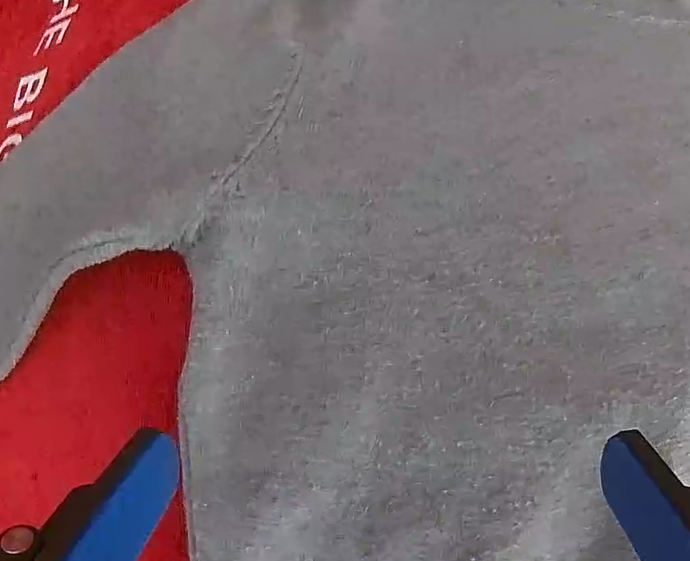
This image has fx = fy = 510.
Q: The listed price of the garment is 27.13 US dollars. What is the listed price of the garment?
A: The listed price of the garment is 27.13 US dollars.
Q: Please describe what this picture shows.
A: The picture shows a grey, fuzzy garment with a sleeve, laid out on a red surface bearing white lettering, with two blue and black gripper fingers visible at the lower edges.
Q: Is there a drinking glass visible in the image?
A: No, there is no drinking glass visible in the image.
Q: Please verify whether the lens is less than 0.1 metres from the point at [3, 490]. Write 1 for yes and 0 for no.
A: 0
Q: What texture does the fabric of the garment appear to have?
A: The fabric appears soft and fuzzy, with a fleece-like nap.
